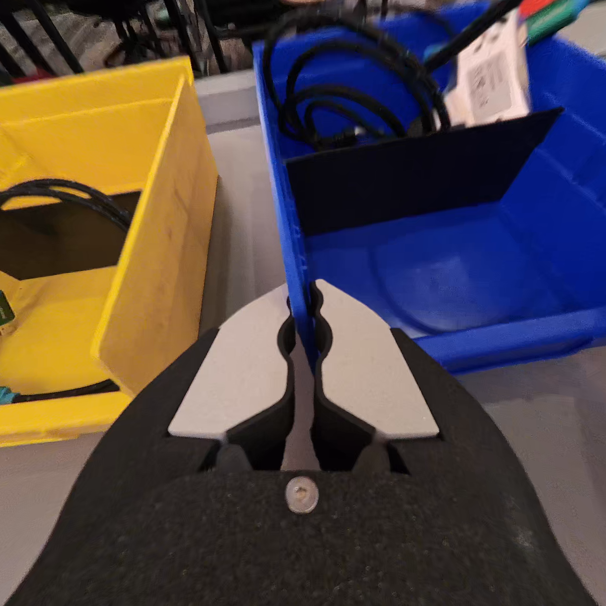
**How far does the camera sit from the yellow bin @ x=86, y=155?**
The depth is 300 mm.

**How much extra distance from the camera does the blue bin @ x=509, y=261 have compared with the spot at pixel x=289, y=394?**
Close to 146 mm.

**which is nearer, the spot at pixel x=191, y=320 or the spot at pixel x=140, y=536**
Going with the spot at pixel x=140, y=536.

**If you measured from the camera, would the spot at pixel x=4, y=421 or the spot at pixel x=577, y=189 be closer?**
That's the spot at pixel x=4, y=421.

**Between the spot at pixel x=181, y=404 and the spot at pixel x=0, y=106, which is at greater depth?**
The spot at pixel x=0, y=106 is more distant.

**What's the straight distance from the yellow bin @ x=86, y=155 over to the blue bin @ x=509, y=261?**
428 mm or so.

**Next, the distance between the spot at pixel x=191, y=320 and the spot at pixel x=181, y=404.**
roughly 147 mm

